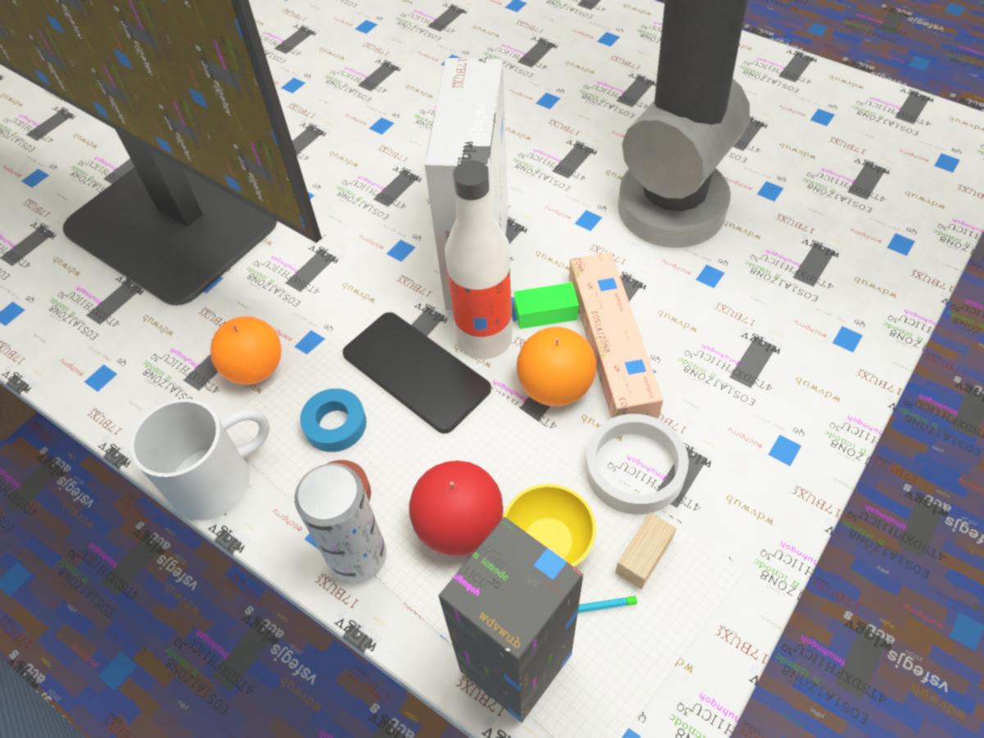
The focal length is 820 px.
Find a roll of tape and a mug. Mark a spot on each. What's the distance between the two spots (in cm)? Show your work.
Roll of tape: pixel (337, 435), depth ≈ 79.4 cm
Mug: pixel (185, 444), depth ≈ 78.9 cm
Offset in the image plane ≈ 14.4 cm
Depth offset = 79.4 − 78.9 = 0.5 cm
Straight-line distance = √(offset in the image plane² + depth offset²) = √(14.4² + 0.5²) = 14.4 cm
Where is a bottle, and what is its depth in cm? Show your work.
Position in the image: (478, 267)
Edges: (446, 261), (509, 258)
Span in pixels = √((509 − 446)² + (261 − 258)²) = 63 px
Physical span ≈ 5.8 cm
Distance = focal length × physical span ÷ span in pixels = 820 × 5.8 ÷ 63 = 75.5 cm
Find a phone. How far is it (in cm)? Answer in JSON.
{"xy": [417, 371], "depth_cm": 84.4}
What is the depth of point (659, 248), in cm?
93.7
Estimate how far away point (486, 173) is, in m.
0.685
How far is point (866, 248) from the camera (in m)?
0.924
